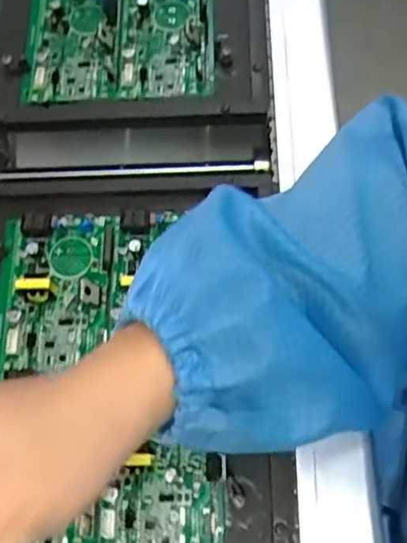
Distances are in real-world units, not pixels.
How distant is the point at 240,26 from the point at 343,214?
9.09 inches

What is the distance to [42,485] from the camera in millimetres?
233

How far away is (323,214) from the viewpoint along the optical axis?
1.092 feet

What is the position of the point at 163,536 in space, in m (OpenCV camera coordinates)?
(-0.024, 0.155, 0.370)

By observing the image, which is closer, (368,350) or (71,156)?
(368,350)

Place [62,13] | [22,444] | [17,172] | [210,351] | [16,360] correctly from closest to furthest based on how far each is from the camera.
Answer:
1. [22,444]
2. [210,351]
3. [16,360]
4. [62,13]
5. [17,172]

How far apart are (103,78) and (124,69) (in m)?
0.018

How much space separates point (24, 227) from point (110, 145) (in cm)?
18.9

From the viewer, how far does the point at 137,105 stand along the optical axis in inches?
18.48

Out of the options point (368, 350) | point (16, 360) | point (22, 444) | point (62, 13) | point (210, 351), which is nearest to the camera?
point (22, 444)

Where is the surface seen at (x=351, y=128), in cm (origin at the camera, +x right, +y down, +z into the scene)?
(9.4, -9.0, 38.4)

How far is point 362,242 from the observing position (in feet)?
1.056

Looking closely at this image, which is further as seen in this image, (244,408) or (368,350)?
(368,350)

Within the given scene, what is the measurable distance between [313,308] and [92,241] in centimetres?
18.3

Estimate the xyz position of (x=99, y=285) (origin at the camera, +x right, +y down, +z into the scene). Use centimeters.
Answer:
(-7.1, 0.9, 42.4)

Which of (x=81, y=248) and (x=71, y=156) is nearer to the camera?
(x=81, y=248)

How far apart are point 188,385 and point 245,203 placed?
0.305ft

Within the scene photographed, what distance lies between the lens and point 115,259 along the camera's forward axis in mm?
428

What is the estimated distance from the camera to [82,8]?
49.8cm

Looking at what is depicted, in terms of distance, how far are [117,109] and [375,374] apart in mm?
272

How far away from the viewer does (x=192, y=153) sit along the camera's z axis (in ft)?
1.888

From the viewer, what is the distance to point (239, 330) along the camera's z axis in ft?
0.878

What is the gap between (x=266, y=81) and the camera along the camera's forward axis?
46.5 centimetres
